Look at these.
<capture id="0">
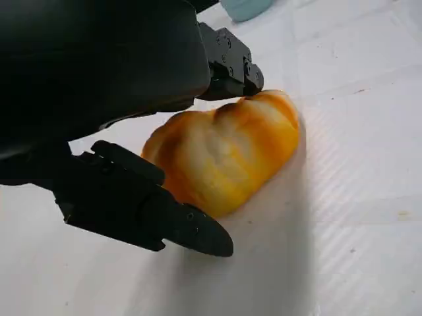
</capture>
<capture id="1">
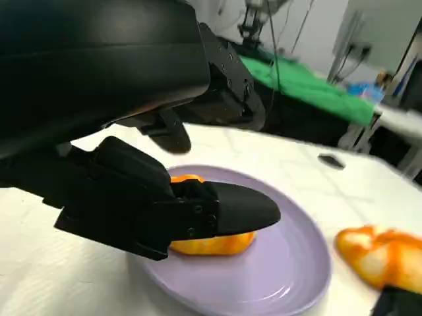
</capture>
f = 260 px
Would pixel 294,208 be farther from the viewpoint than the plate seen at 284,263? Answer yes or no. Yes
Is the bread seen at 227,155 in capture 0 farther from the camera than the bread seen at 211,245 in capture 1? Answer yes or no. No
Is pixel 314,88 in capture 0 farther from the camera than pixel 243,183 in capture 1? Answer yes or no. No
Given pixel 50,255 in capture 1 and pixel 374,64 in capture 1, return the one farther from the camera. Pixel 374,64 in capture 1
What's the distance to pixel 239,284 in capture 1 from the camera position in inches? About 8.9 in
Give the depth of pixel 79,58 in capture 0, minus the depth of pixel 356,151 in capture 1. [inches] -33.6 in
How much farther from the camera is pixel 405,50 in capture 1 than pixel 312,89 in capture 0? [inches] 31.3 in
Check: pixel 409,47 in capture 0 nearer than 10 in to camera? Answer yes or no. Yes
